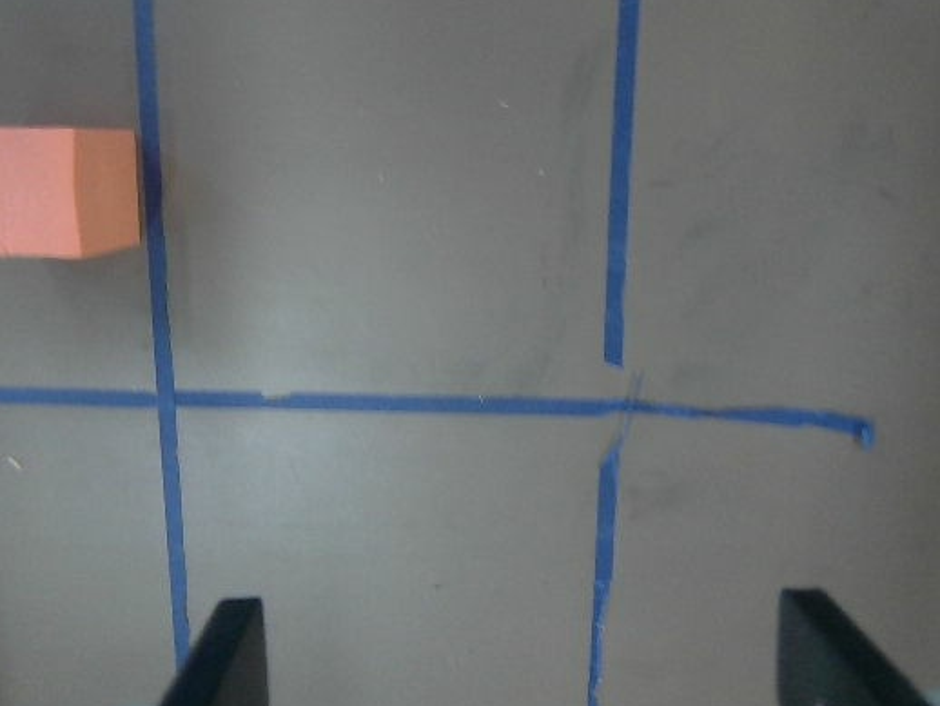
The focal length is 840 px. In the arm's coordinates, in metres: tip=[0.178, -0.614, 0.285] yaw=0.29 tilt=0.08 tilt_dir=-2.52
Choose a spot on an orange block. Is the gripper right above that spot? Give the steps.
Orange block: at (44, 191)
Going straight down, the gripper lands at: (524, 348)
Gap right in the picture ≈ -0.220 m
Gap up in the picture ≈ 0.087 m
Picture right, in the arm's axes = (cos(yaw), sin(yaw)) = (cos(0.29), sin(0.29)) = (0.958, 0.286)
Picture up, in the arm's axes = (-sin(yaw), cos(yaw)) = (-0.286, 0.958)
Move = gap right * picture right + gap up * picture up = -0.220 * (0.958, 0.286) + 0.087 * (-0.286, 0.958) = (-0.236, 0.020) m
Goal = tip + move = (0.178, -0.614) + (-0.236, 0.020) = (-0.058, -0.594) m
Length of the move = sqrt((-0.236)^2 + 0.020^2) = 0.237 m
Lined up (within 0.02 m)? 0.237 >= 0.02, so no
